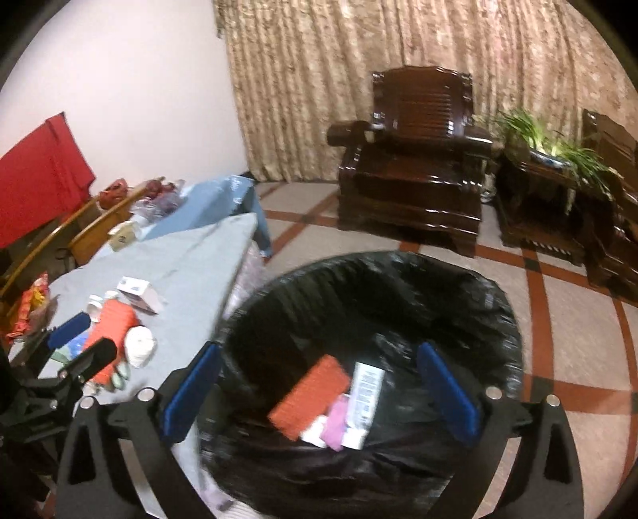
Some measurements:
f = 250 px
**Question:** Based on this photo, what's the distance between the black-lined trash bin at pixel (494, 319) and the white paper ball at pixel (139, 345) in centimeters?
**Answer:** 45.0 cm

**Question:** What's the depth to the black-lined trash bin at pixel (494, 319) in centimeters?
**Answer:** 20.3 cm

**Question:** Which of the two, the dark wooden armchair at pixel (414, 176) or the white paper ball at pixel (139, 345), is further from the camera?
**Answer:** the dark wooden armchair

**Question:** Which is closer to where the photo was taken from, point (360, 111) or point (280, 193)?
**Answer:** point (360, 111)

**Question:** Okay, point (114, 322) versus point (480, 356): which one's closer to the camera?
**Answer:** point (480, 356)

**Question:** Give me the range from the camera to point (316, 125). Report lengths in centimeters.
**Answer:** 193.0 cm

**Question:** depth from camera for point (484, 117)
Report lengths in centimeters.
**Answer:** 109.6 cm

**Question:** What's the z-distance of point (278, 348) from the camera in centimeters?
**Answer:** 32.4 cm

